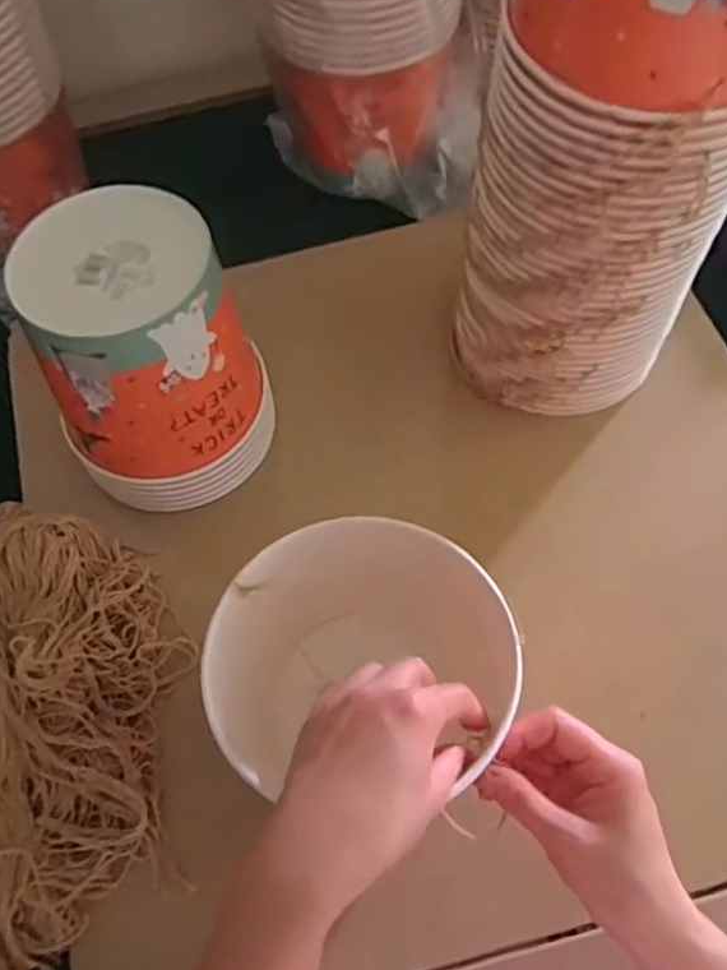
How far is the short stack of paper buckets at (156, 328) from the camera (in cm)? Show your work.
Endpoints: (79, 194), (209, 504)
Real span ≈ 24.1 cm
Apparent span = sqrt((209 - 79)^2 + (504 - 194)^2) = 336 px
Focal length ≈ 730 px
Distance = focal length * real span / apparent span = 730 * 24.1 / 336 = 52.4 cm
